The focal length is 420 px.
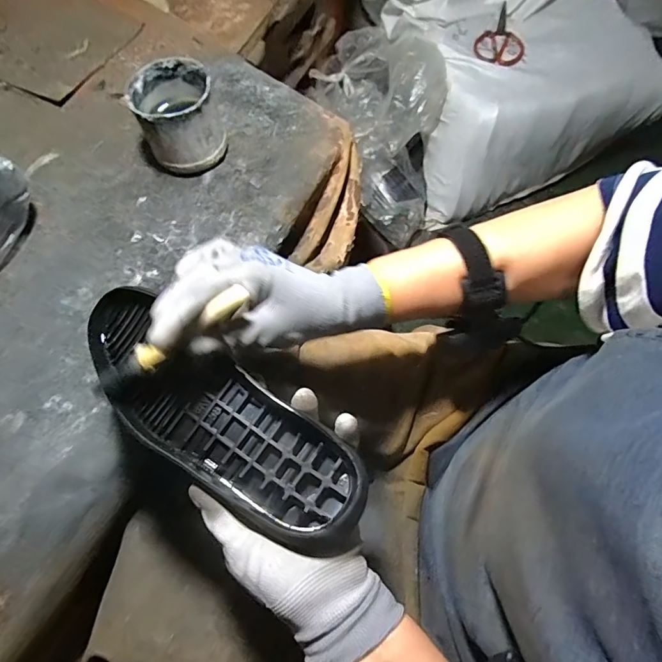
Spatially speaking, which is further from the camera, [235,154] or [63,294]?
[235,154]

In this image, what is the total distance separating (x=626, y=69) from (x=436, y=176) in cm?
50.1

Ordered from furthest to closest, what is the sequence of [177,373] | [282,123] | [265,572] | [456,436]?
[282,123], [456,436], [177,373], [265,572]

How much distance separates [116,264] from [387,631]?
0.45 m

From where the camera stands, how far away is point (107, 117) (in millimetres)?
554

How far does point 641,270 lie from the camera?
0.882 feet

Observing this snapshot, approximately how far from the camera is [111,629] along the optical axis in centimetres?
38.9

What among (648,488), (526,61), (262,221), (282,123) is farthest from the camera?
(526,61)

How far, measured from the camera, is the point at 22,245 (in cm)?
49.5

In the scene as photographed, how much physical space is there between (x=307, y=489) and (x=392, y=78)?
95.1 cm

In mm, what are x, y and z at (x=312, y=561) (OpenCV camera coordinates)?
(-12, 150, 271)

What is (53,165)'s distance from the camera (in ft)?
1.74

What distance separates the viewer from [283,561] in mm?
268

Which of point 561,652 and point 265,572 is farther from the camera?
point 265,572

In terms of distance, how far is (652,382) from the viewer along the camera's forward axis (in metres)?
0.21

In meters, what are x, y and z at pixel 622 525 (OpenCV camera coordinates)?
(0.121, 0.081, 0.172)

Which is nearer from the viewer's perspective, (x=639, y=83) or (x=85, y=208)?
(x=85, y=208)

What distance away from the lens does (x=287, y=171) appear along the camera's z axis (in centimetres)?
51.9

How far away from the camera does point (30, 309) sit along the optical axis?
1.523 feet

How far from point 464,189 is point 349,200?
594 mm

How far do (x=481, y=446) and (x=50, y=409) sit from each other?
0.43 meters

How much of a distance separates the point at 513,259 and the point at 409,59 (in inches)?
32.79

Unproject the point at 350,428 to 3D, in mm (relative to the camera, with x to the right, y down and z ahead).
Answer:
(14, 70, 300)
